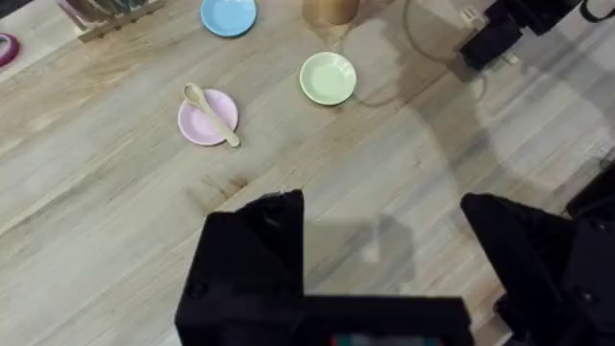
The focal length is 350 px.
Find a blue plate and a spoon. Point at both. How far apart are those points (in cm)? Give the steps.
Blue plate: pixel (227, 14), depth ≈ 50.8 cm
Spoon: pixel (193, 91), depth ≈ 47.1 cm
Difference across the image ≈ 12.6 cm
Depth difference = 50.8 - 47.1 = 3.7 cm
Distance = sqrt(difference across the image^2 + depth difference^2) = sqrt(12.6^2 + 3.7^2) = 13.1 cm
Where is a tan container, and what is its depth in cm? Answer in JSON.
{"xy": [336, 14], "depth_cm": 50.1}
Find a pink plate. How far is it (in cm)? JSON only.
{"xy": [199, 133], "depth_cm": 46.9}
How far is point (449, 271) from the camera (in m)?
0.451
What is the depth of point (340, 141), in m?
0.480
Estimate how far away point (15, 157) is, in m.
0.455
